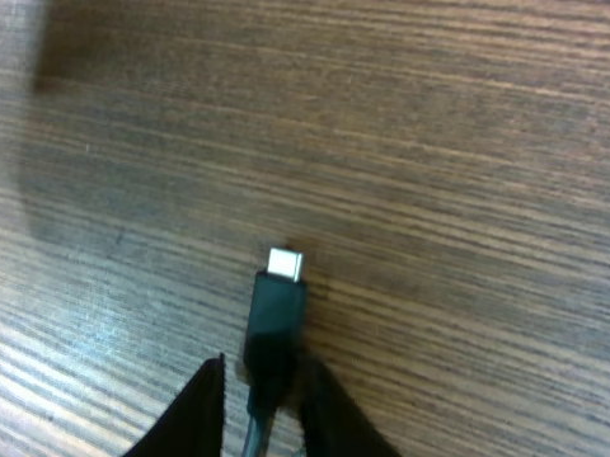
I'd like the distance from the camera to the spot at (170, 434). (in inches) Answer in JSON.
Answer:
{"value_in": 2.3}
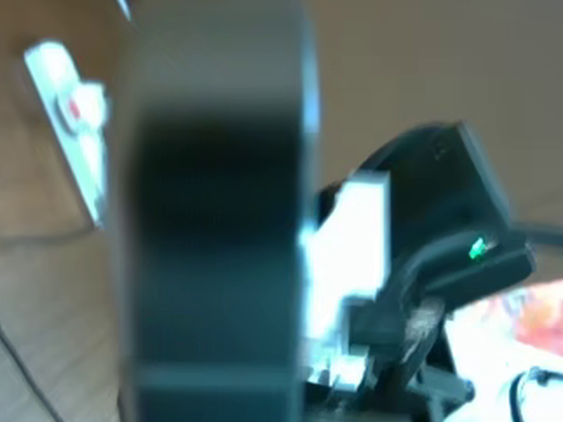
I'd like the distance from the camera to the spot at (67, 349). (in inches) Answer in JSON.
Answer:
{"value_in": 19.3}
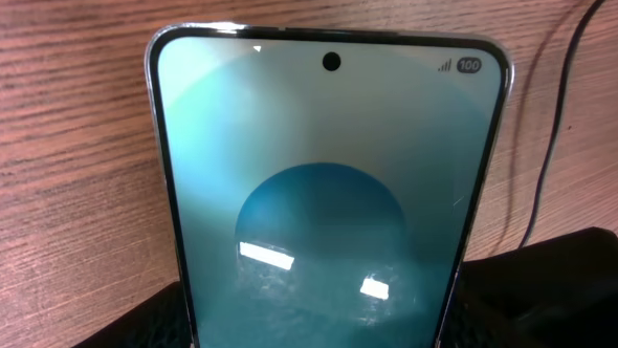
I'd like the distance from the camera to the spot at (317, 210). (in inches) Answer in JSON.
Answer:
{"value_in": 3.0}
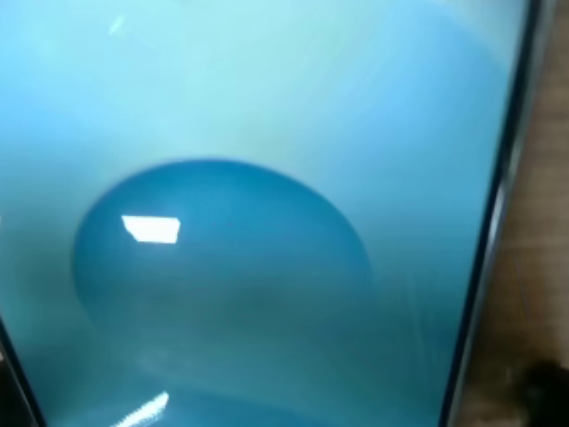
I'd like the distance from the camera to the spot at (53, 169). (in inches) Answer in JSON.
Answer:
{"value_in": 2.6}
